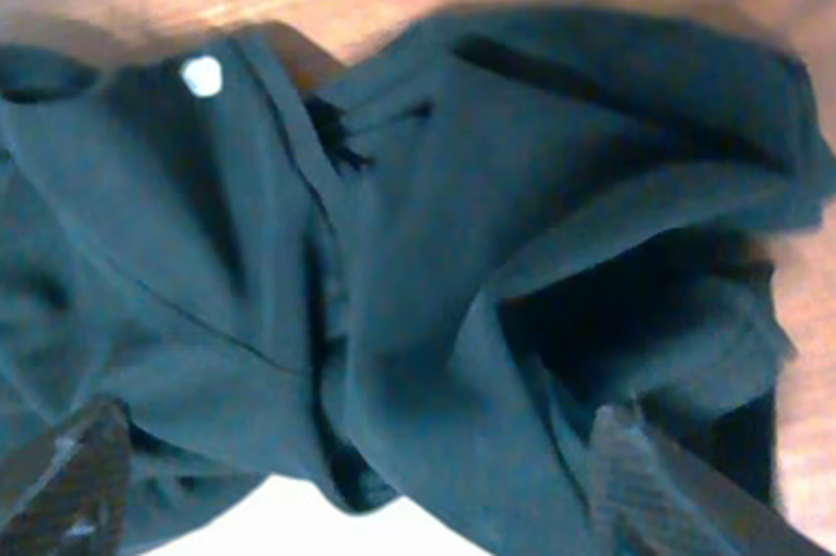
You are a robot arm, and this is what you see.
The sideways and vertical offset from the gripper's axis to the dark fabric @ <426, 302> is 2.0 centimetres right and 5.0 centimetres down.
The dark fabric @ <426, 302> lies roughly 12.7 centimetres from the fingertips.
